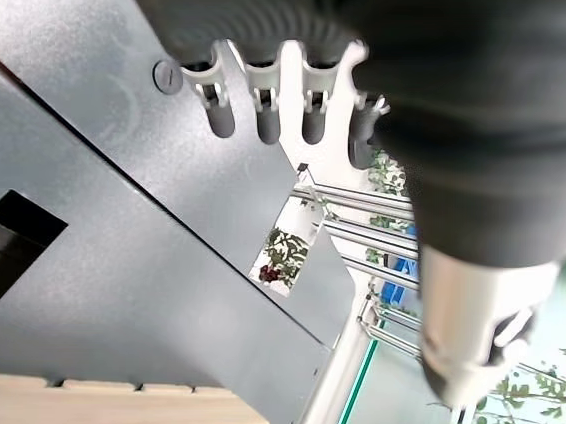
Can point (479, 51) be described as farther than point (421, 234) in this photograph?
No

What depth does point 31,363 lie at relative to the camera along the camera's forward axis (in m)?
0.211

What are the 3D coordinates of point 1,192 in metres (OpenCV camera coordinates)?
(-0.157, -0.010, 0.186)

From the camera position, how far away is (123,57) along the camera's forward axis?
22.3cm

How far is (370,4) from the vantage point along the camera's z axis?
0.054 metres

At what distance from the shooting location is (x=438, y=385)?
0.081 m

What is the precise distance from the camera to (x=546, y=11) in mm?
39

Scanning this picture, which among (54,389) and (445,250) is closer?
(445,250)

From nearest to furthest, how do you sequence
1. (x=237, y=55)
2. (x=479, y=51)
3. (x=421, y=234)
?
(x=479, y=51) → (x=421, y=234) → (x=237, y=55)

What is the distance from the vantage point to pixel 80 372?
0.236 metres

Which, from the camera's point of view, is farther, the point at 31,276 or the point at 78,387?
the point at 78,387

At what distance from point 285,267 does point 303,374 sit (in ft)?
0.769

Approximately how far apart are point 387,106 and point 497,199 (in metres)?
0.028

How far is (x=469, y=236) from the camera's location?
0.057 m

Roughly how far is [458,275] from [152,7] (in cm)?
9.2

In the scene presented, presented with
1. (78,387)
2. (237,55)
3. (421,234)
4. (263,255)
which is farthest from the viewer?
(263,255)

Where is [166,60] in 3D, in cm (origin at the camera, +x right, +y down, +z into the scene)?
(-8.5, -11.1, 24.4)

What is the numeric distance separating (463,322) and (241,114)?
0.948ft

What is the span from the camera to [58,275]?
215 mm

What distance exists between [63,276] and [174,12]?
0.206 metres

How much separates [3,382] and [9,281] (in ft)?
0.200

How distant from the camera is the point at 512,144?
4.7 cm

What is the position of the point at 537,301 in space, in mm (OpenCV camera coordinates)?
(53, 19, 61)
